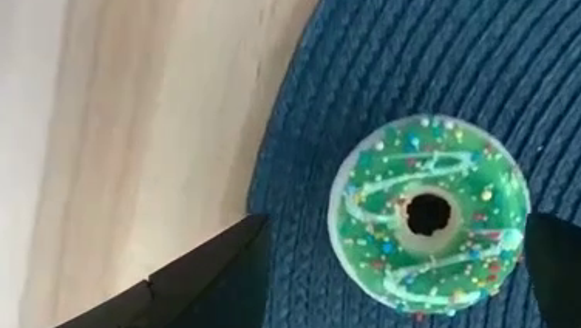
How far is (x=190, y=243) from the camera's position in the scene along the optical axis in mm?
149

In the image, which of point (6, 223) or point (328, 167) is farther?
point (6, 223)

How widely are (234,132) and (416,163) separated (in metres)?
0.053

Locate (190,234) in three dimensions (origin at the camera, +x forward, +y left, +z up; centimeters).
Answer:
(14.8, 2.8, -2.0)

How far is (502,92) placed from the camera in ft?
0.413

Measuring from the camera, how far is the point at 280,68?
0.138 metres

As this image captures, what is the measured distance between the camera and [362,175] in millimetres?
119

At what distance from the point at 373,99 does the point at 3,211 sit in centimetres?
11.2

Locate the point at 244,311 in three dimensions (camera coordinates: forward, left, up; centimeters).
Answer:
(8.9, 0.7, -2.5)

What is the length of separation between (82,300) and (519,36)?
14.4cm

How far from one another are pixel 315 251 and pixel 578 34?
0.090 meters

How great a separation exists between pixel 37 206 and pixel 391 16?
114 millimetres

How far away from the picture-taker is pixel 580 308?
0.261ft

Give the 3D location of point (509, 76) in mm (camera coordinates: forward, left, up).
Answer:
(124, -57, 23)

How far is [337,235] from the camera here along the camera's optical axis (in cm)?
12.3

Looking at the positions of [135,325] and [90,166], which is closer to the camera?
[135,325]

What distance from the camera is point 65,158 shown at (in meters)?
0.153

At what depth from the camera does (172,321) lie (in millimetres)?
65

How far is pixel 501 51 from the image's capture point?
12.4 cm

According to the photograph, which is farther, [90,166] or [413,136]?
[90,166]

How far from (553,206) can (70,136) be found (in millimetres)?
136

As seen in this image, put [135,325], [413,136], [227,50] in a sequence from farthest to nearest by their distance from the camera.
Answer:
[227,50] > [413,136] > [135,325]

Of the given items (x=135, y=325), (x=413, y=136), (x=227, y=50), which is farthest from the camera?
(x=227, y=50)
